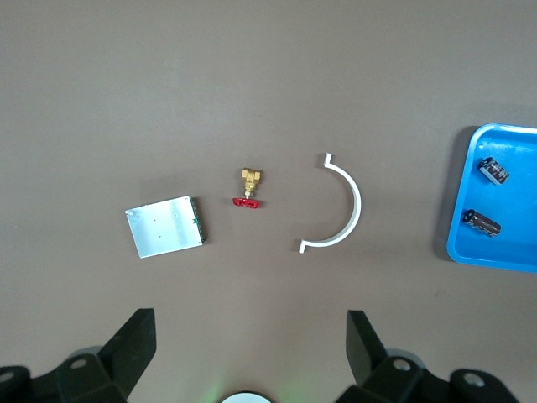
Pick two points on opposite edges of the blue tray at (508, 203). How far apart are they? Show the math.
Real size ~ 26.1 cm
Edges: (491, 266), (508, 126)
Apparent size = sqrt((508 - 491)**2 + (266 - 126)**2) = 141 px
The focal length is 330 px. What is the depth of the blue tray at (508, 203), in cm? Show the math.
Distance = focal length * real size / apparent size = 330 * 26.1 / 141 = 61.1 cm
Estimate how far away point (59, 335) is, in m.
0.709
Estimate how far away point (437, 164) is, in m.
0.619
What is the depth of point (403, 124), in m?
0.609
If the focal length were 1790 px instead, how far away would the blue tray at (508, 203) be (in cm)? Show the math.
Distance = focal length * real size / apparent size = 1790 * 26.1 / 141 = 331.3 cm
